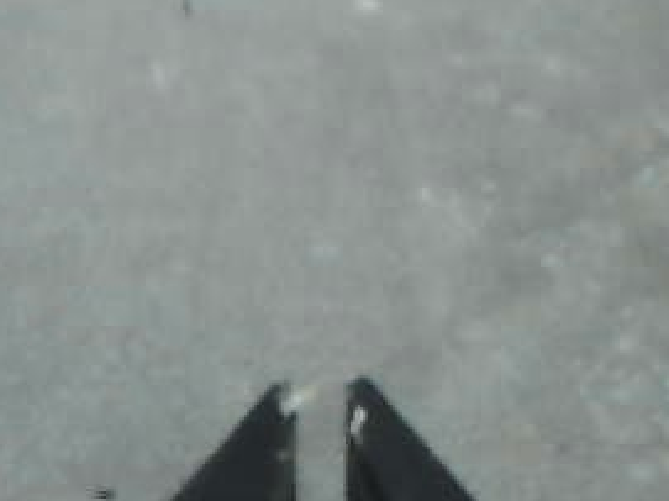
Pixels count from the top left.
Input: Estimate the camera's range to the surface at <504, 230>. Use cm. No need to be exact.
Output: 35cm.
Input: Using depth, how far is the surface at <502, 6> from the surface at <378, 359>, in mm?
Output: Somewhere around 231mm.
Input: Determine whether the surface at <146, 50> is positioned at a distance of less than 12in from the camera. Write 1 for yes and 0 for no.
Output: 0
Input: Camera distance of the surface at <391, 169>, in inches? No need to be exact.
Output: That's 15in.
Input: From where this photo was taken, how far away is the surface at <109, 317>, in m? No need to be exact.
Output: The depth is 0.31m.
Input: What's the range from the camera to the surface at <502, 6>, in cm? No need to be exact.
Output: Roughly 48cm.
